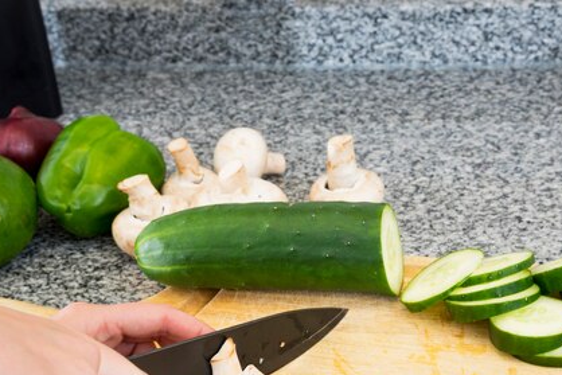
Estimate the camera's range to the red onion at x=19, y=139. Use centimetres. 110 centimetres
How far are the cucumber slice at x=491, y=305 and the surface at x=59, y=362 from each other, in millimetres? 288 millimetres
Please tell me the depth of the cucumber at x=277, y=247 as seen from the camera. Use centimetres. 95 centimetres
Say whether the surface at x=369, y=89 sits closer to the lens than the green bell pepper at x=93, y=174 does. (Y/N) N
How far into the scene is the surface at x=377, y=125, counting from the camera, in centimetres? 122 centimetres
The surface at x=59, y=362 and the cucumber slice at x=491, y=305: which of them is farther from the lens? the cucumber slice at x=491, y=305
